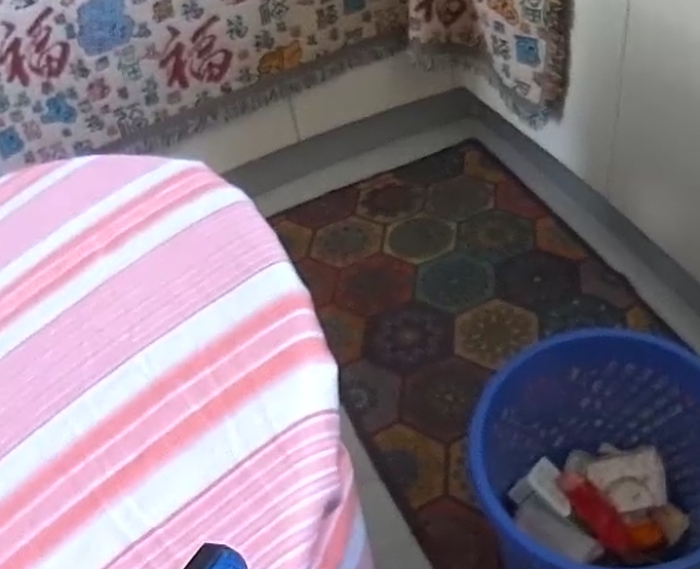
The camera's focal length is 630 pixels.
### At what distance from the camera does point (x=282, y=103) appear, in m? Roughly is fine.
roughly 1.14 metres

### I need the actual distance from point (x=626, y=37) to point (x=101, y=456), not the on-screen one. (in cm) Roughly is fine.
roughly 76 centimetres

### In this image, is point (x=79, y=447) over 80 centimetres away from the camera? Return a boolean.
false

